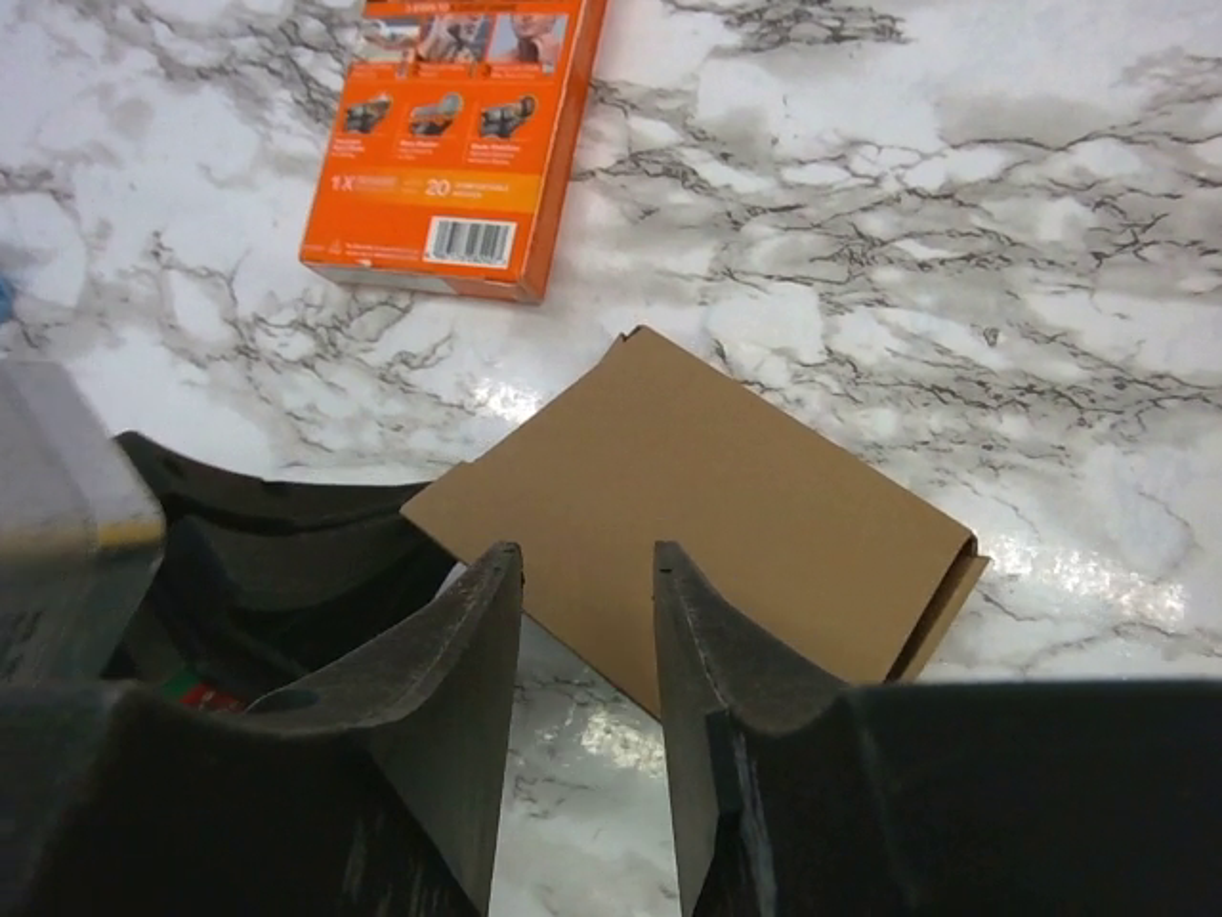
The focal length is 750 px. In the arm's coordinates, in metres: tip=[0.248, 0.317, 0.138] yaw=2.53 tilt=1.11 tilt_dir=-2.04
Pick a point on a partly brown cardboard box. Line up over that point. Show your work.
Partly brown cardboard box: pixel (655, 449)
Where the gripper would land: (643, 577)
Gap right in the image ≈ -0.001 m
Gap up in the image ≈ 0.040 m
Image right, in the arm's axes = (cos(yaw), sin(yaw)) = (cos(2.53), sin(2.53)) = (-0.819, 0.574)
Image up, in the arm's axes = (-sin(yaw), cos(yaw)) = (-0.574, -0.819)
Move = gap right · image right + gap up · image up = -0.001 · (-0.819, 0.574) + 0.040 · (-0.574, -0.819) = (-0.022, -0.033) m
Goal = tip + move = (0.248, 0.317) + (-0.022, -0.033) = (0.226, 0.284) m
Length of the move = √((-0.022)² + (-0.033)²) = 0.040 m
Lined up before the move (within 0.02 m)? 0.040 ≥ 0.02, so no
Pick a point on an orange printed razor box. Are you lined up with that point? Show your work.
Orange printed razor box: pixel (443, 182)
Where the gripper would land: (643, 577)
Gap right in the image ≈ -0.085 m
Gap up in the image ≈ 0.155 m
Image right, in the arm's axes = (cos(yaw), sin(yaw)) = (cos(2.53), sin(2.53)) = (-0.819, 0.574)
Image up, in the arm's axes = (-sin(yaw), cos(yaw)) = (-0.574, -0.819)
Move = gap right · image right + gap up · image up = -0.085 · (-0.819, 0.574) + 0.155 · (-0.574, -0.819) = (-0.019, -0.176) m
Goal = tip + move = (0.248, 0.317) + (-0.019, -0.176) = (0.229, 0.141) m
Length of the move = √((-0.019)² + (-0.176)²) = 0.177 m
Lined up (within 0.02 m)? 0.177 ≥ 0.02, so no
